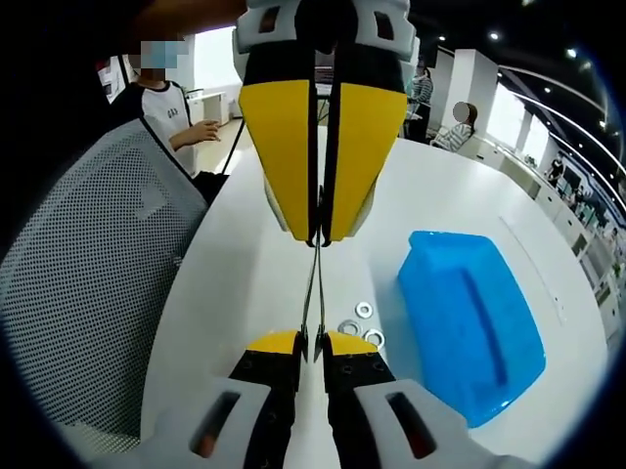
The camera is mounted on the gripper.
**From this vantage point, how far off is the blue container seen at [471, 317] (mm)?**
159 mm

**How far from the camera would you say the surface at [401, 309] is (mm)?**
171 mm

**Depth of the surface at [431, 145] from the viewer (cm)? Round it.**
172 cm

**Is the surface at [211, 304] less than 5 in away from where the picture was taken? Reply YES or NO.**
NO

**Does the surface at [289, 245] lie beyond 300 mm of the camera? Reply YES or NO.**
NO

